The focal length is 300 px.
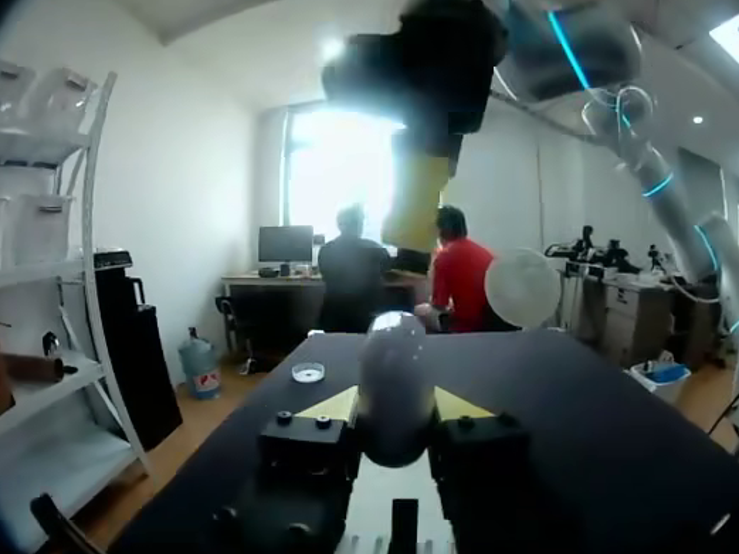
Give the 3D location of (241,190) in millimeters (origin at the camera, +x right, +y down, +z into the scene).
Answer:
(-1294, -861, 2725)

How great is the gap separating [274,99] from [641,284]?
3.522 m

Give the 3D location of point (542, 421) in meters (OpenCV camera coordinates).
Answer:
(0.228, 0.196, 0.317)

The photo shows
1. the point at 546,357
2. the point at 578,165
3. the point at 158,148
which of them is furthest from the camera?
the point at 578,165

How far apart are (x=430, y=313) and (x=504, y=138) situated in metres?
2.115

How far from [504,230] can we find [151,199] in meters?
3.071

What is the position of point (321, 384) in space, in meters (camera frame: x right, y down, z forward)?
(-0.086, 0.186, 0.490)

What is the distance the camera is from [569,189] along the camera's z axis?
8.100ft

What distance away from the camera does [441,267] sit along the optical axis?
1690 millimetres

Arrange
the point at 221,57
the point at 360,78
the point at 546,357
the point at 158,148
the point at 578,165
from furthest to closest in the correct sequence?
the point at 578,165 → the point at 221,57 → the point at 158,148 → the point at 546,357 → the point at 360,78

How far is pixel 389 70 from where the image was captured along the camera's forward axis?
0.489 feet

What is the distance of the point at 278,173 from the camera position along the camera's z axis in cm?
294.7

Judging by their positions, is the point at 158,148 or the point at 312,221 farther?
the point at 312,221

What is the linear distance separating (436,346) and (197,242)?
7.166ft

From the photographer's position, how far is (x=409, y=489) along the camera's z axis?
23.4cm

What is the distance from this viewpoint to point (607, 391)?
343 mm

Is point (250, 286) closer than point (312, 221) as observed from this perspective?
Yes

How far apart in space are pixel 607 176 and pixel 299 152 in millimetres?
3244

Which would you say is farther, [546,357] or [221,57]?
[221,57]

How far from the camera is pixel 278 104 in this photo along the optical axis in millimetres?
2736

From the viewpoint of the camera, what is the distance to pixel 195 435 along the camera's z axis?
1.282 m

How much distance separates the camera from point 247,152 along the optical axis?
2743 mm

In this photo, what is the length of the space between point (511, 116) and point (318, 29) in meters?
2.105
